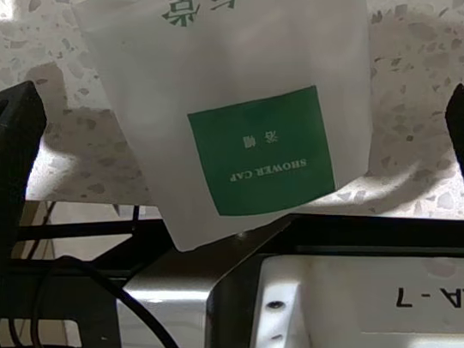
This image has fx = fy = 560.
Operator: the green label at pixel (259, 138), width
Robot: 2.9cm
